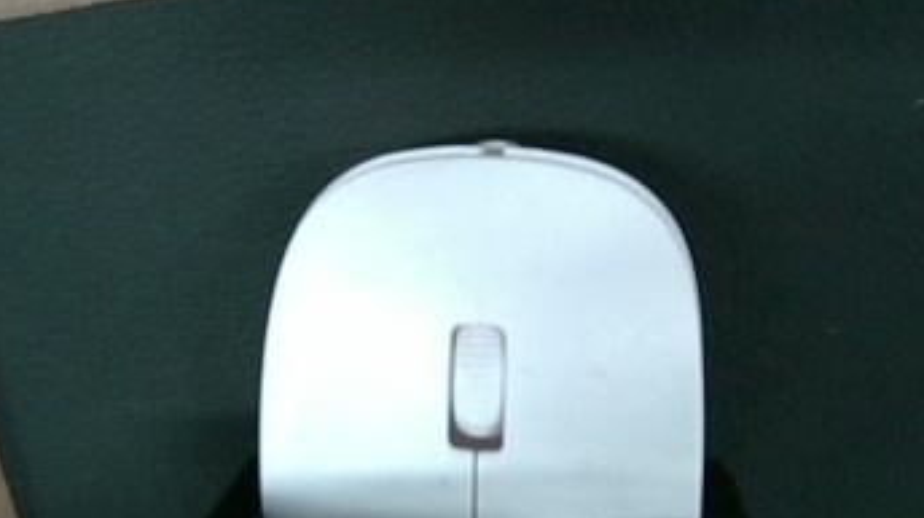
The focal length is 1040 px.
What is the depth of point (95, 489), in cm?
16.1
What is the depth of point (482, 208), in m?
0.129
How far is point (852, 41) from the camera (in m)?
0.147
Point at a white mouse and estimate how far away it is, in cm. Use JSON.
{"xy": [479, 449], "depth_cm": 12.9}
